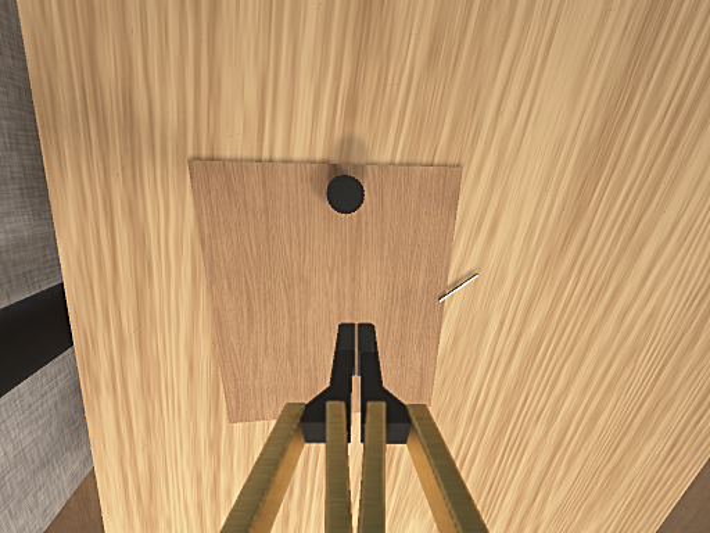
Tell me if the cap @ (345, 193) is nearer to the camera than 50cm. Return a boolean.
True

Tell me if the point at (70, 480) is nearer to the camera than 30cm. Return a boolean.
False

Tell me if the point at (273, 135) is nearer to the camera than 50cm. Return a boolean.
True

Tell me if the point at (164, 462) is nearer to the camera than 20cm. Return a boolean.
False

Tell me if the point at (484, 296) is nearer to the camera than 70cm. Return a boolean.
True

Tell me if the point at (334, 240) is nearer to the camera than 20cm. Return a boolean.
False

